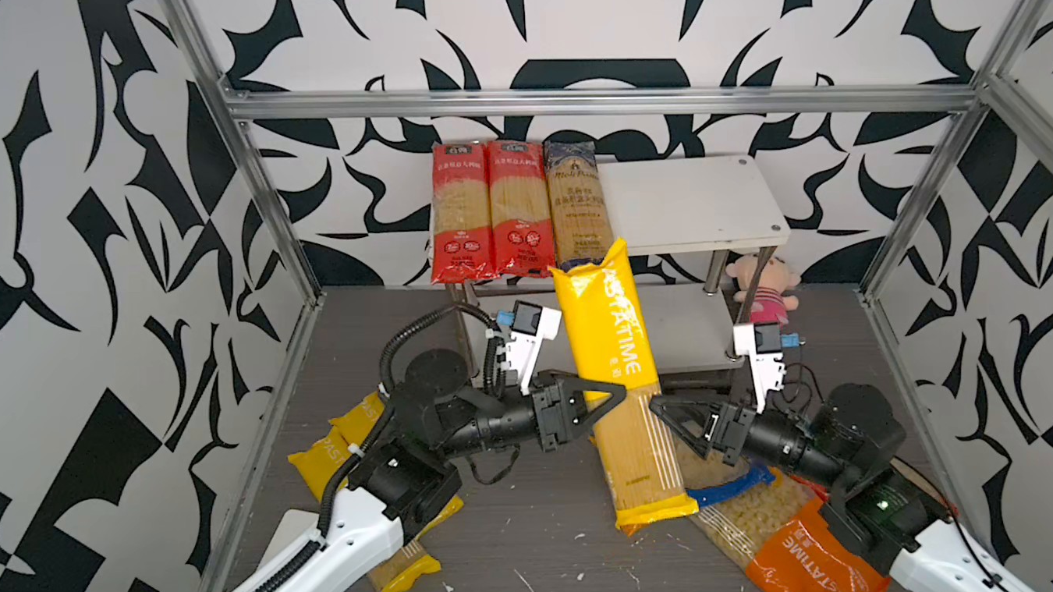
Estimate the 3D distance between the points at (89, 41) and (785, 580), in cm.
112.1
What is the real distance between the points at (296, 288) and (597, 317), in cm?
87.9
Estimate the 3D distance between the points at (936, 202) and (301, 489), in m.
1.219
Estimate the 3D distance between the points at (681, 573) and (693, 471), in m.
0.153
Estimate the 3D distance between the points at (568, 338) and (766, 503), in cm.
46.7
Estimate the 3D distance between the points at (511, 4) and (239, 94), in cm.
45.8
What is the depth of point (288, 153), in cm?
104.2
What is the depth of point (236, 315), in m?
1.023
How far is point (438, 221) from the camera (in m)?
0.816
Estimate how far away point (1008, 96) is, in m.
0.881
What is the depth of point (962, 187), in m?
1.017
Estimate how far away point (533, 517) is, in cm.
92.6
